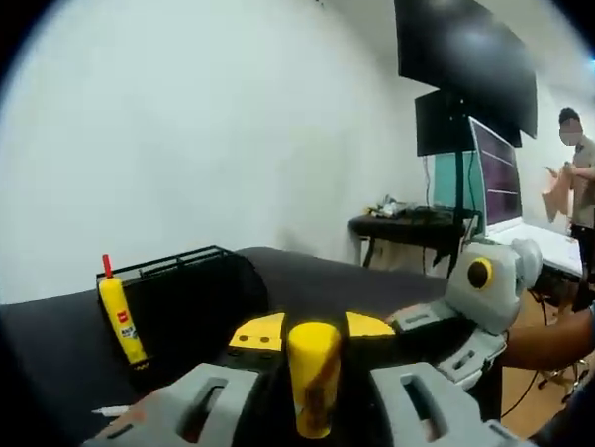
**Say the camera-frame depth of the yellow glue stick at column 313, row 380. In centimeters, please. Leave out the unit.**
8.5

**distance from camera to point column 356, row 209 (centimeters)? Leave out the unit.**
123.4

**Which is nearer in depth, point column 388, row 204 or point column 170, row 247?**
point column 170, row 247

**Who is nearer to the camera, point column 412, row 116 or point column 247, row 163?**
point column 247, row 163

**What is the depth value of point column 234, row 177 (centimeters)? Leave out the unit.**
62.7

